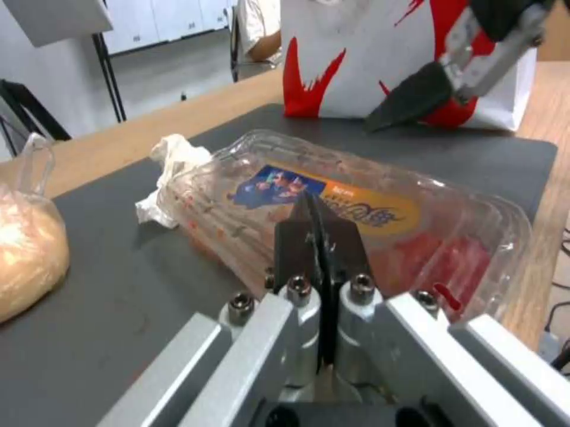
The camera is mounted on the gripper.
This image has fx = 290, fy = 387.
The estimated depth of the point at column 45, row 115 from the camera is 164.3cm.
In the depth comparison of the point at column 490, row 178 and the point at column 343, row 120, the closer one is the point at column 490, row 178.
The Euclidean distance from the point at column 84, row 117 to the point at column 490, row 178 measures 282.0cm.
